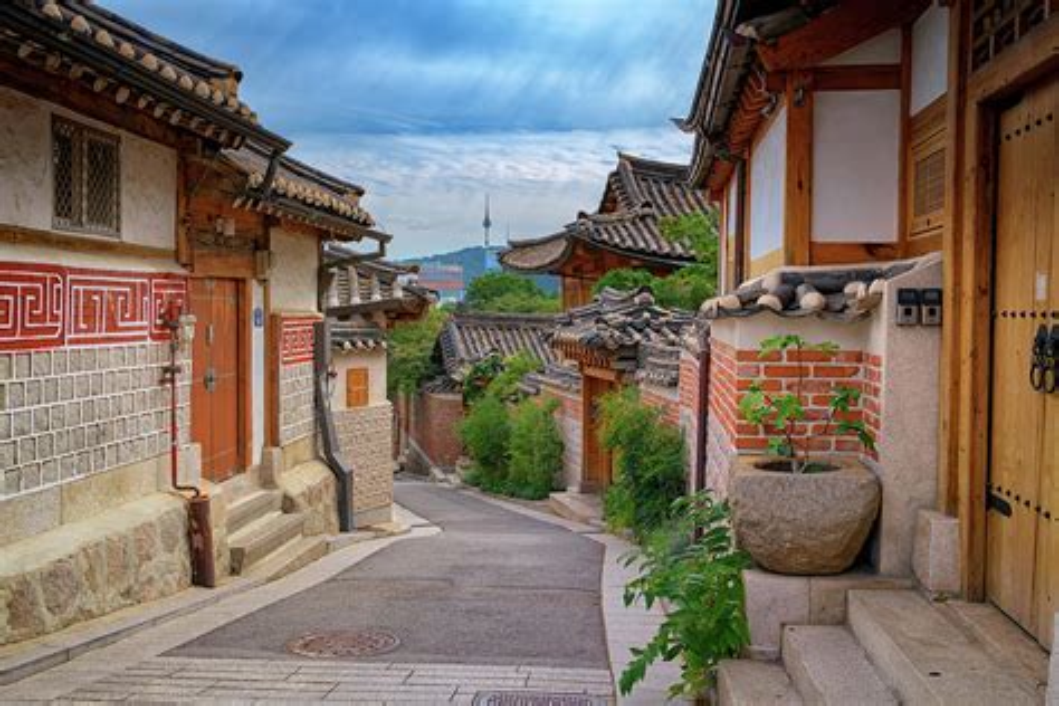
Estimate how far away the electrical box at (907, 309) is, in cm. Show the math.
Edge pixels: (908, 287), (907, 326)
Real span ≈ 19.5 cm
Apparent span = √((908 − 907)² + (326 − 287)²) = 39 px
Focal length ≈ 1100 px
Depth = focal length × real span / apparent span = 1100 × 19.5 / 39 = 550.0 cm
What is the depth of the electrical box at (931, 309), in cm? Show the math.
Edge pixels: (932, 287), (931, 326)
Real span ≈ 19.5 cm
Apparent span = √((932 − 931)² + (326 − 287)²) = 39 px
Depth = focal length × real span / apparent span = 1100 × 19.5 / 39 = 550.0 cm
